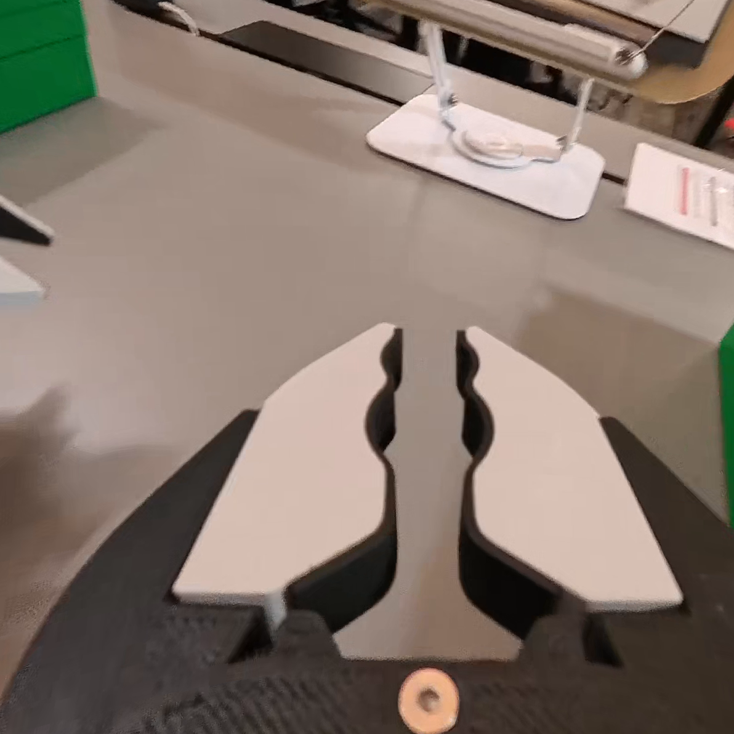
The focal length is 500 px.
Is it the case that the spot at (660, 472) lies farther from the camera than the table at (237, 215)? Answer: No.
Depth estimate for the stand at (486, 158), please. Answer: 478 millimeters.
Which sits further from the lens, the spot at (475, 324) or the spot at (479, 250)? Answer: The spot at (479, 250).
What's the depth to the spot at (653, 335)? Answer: 342 millimeters.
